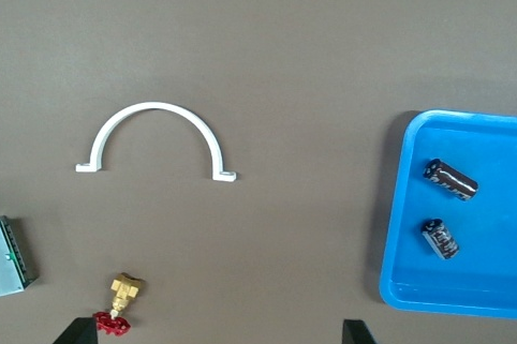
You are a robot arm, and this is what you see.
> In the photo, which way is away from the dark brown cylindrical capacitor seen at (441, 174) for the gripper, vertically speaking? Format: JSON
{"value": "down"}
> Tell me: which way should the gripper move sideways to avoid the electrolytic capacitor seen at (433, 230), left or right? Format: JSON
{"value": "left"}
> The electrolytic capacitor seen at (433, 230) is the goal: which vertical direction on screen gets the dark brown cylindrical capacitor seen at (441, 174) there? Format: JSON
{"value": "down"}
